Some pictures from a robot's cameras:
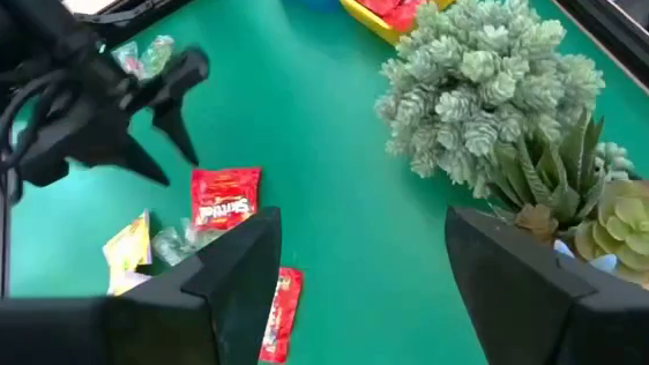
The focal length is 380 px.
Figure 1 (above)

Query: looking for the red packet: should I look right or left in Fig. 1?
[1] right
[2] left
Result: 2
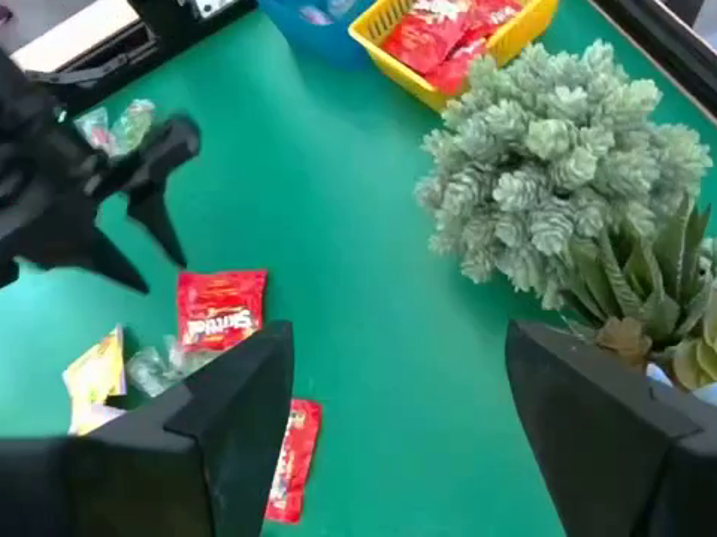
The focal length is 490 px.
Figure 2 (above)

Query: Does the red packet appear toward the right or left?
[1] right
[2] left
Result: 2
